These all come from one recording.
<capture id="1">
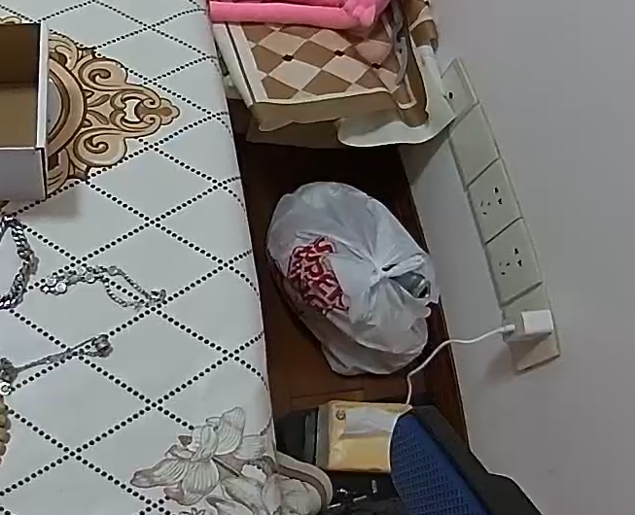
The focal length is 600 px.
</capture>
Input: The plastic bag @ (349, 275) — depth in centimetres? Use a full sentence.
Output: The distance between the lens and the plastic bag @ (349, 275) is 77.3 cm.
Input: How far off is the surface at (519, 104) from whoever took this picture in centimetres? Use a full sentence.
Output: From where the picture was taken, the surface at (519, 104) is about 73.8 cm away.
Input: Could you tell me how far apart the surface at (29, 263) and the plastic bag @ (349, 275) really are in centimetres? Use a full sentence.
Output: distance from the surface at (29, 263) to the plastic bag @ (349, 275) is roughly 46.1 cm
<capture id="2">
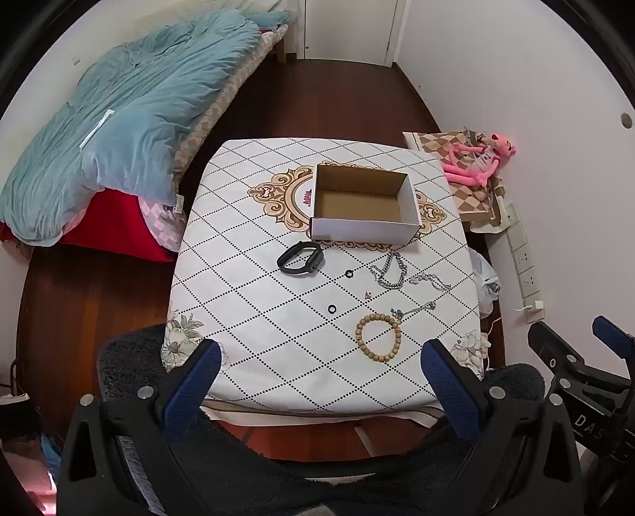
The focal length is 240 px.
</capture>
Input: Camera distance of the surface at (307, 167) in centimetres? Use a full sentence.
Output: The range from the camera to the surface at (307, 167) is 49.3 cm.
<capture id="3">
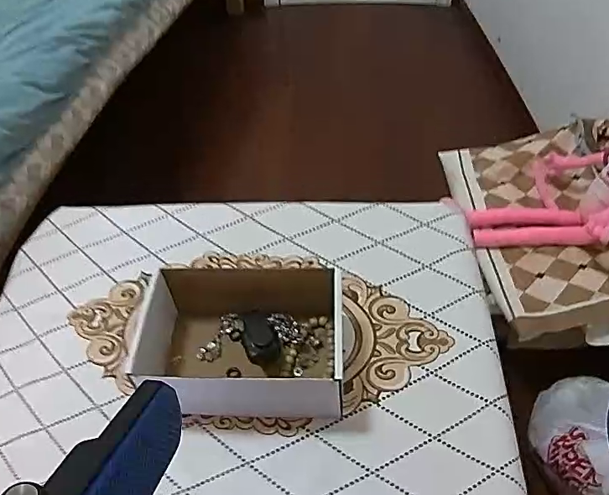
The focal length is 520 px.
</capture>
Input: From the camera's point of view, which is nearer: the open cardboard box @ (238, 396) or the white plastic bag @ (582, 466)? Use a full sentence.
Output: Comparing how far the open cardboard box @ (238, 396) and the white plastic bag @ (582, 466) are from the camera, the nearer is the open cardboard box.
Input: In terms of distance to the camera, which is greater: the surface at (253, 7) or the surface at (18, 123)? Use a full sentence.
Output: Given the surface at (253, 7) and the surface at (18, 123), the farther one from the lens is the surface at (253, 7).
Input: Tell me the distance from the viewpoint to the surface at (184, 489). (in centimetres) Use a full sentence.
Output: The range from the camera to the surface at (184, 489) is 40.2 cm.
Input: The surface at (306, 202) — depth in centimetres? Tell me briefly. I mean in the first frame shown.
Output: The surface at (306, 202) sits 90.4 cm from the camera.
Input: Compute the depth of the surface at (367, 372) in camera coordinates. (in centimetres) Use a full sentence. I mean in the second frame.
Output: The z-distance from the camera to the surface at (367, 372) is 34.2 cm.
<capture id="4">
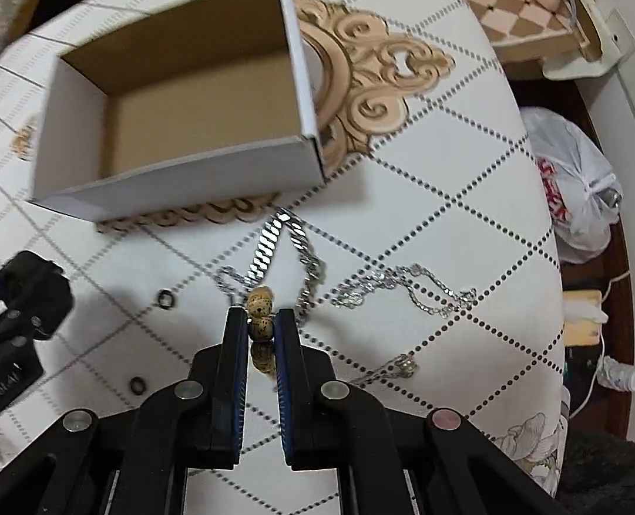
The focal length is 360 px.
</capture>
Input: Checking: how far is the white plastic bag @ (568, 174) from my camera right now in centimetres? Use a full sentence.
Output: From where the picture was taken, the white plastic bag @ (568, 174) is about 45.7 cm away.
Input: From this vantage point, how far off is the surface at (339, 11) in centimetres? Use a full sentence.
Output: From where the picture was taken, the surface at (339, 11) is about 23.7 cm away.
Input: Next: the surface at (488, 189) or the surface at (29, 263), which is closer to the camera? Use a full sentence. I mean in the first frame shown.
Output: Of the surface at (488, 189) and the surface at (29, 263), the camera is closer to the surface at (29, 263).
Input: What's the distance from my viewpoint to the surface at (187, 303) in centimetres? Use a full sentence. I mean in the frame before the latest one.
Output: Relative to the camera, the surface at (187, 303) sits at a depth of 51.9 cm.
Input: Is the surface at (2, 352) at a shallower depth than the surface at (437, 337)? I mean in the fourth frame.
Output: yep
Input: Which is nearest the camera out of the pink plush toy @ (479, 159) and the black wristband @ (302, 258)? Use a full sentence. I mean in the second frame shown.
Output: Checking the pink plush toy @ (479, 159) against the black wristband @ (302, 258), the one with less depth is the black wristband.
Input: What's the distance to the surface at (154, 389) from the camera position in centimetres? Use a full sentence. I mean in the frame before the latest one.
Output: The distance between the camera and the surface at (154, 389) comes out to 10.9 cm.
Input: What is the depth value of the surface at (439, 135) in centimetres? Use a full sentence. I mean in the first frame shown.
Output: The surface at (439, 135) lies at roughly 90.6 cm from the camera.
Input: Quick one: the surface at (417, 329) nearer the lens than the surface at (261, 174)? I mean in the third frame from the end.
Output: yep
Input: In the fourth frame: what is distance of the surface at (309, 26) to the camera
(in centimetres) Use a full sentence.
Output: From the look of it, the surface at (309, 26) is 23.8 cm from the camera.
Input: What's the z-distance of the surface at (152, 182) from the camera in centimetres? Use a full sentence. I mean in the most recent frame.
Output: The image puts the surface at (152, 182) at a depth of 17.8 cm.
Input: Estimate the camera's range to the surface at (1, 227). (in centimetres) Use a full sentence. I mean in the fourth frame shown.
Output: From the lens, the surface at (1, 227) is about 24.9 cm away.
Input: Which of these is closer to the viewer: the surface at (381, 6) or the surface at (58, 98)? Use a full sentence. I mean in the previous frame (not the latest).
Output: Out of the surface at (381, 6) and the surface at (58, 98), closest to the camera is the surface at (58, 98).
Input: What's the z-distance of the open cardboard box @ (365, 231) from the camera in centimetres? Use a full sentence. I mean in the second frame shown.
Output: From the lens, the open cardboard box @ (365, 231) is about 38.5 cm away.
